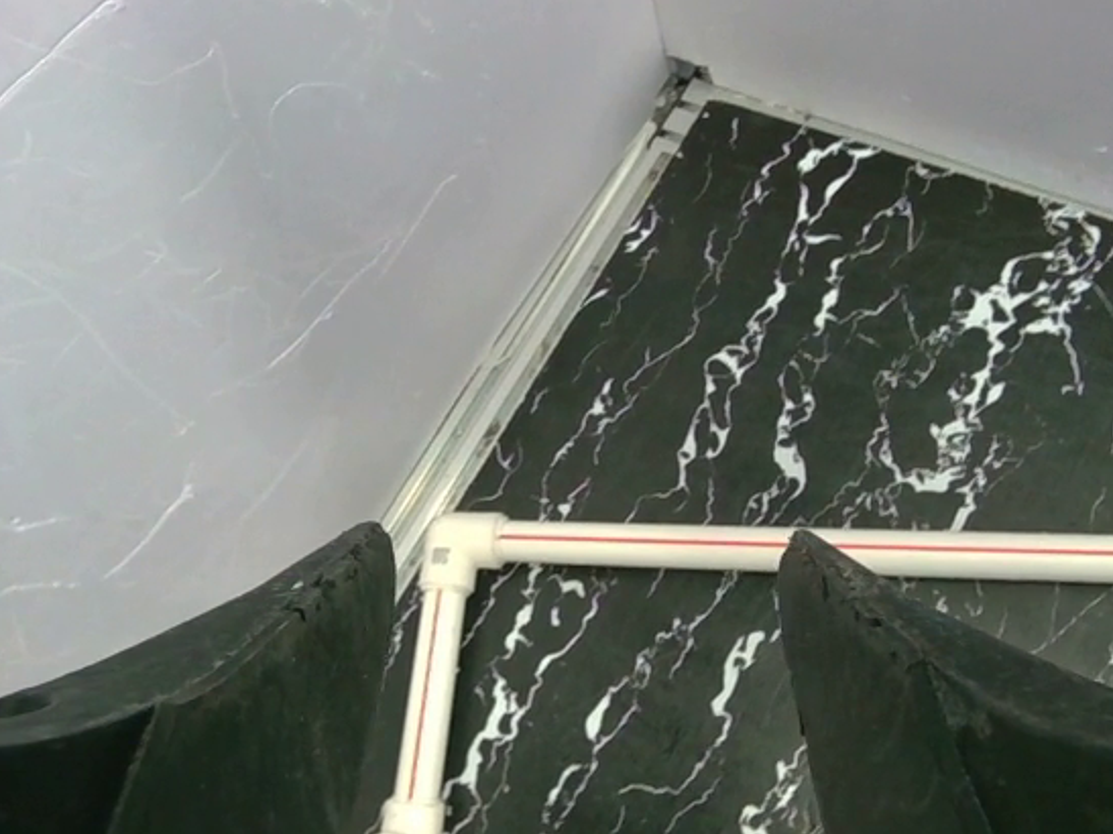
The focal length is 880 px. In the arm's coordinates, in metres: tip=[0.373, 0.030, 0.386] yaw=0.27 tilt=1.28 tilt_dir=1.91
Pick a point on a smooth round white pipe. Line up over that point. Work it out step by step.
Smooth round white pipe: pixel (1095, 558)
Going straight down, the gripper lands at: (732, 728)
Offset right in the picture ≈ 0.192 m
Offset up in the picture ≈ 0.079 m
Picture right, in the arm's axes = (cos(yaw), sin(yaw)) = (cos(0.27), sin(0.27)) = (0.964, 0.267)
Picture up, in the arm's axes = (-sin(yaw), cos(yaw)) = (-0.267, 0.964)
Move = offset right × picture right + offset up × picture up = 0.192 × (0.964, 0.267) + 0.079 × (-0.267, 0.964) = (0.164, 0.127) m
New position = tip + move = (0.373, 0.030) + (0.164, 0.127) = (0.537, 0.157) m
Distance to move = √(0.164² + 0.127²) = 0.207 m
Lined up already (within 0.02 m)? 0.207 ≥ 0.02, so no
